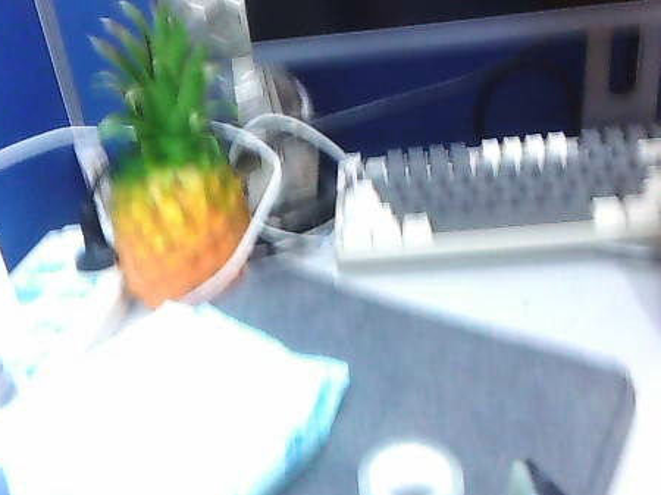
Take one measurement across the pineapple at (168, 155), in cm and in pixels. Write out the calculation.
Real span ≈ 19.1 cm
Endpoints: (145, 17), (192, 289)
Apparent span = √((192 − 145)² + (289 − 17)²) = 276 px
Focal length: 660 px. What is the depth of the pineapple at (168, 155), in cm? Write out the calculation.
Distance = focal length × real span / apparent span = 660 × 19.1 / 276 = 45.7 cm
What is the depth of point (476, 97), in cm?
63.8
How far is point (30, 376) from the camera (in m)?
0.408
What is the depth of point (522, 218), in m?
0.514
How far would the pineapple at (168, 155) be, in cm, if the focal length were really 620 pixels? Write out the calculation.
Distance = focal length × real span / apparent span = 620 × 19.1 / 276 = 42.9 cm
